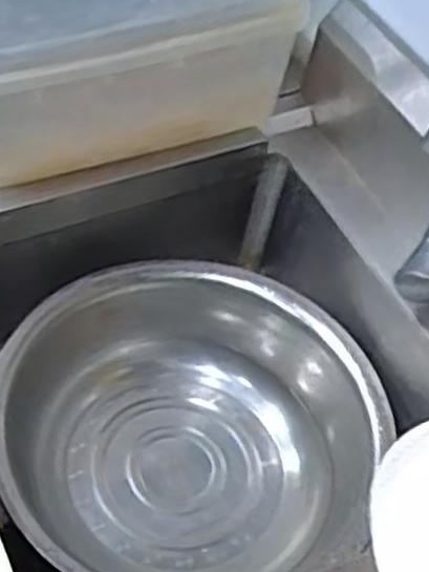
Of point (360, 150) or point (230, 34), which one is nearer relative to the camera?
point (230, 34)

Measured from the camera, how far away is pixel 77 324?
1084 mm

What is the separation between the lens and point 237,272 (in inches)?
43.03

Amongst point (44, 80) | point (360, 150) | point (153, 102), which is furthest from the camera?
point (360, 150)

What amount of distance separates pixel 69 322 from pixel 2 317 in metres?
0.099

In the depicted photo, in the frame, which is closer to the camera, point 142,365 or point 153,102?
point 153,102

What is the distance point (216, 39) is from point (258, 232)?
0.978ft

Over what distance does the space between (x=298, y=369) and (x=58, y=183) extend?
1.252 ft

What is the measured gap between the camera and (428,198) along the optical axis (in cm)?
96.2

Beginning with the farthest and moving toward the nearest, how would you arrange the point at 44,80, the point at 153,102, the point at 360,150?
the point at 360,150 → the point at 153,102 → the point at 44,80

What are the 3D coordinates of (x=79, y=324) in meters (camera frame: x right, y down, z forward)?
(-0.184, 0.053, 1.085)

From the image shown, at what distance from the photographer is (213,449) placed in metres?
1.077

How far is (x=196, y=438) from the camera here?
3.560 ft

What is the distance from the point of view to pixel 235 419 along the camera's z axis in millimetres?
1107

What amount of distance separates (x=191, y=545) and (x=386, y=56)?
0.668m

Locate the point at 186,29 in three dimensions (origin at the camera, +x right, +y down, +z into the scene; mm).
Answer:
(-36, -280, 943)

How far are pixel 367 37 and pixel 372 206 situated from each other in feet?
0.728

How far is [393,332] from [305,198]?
21.8cm

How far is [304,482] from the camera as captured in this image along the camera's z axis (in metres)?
1.012

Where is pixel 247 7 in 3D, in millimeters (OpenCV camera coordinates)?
(32, -314, 987)

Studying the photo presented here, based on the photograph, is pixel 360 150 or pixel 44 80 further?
pixel 360 150

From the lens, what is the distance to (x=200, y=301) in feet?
3.615

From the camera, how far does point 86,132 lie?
3.188ft
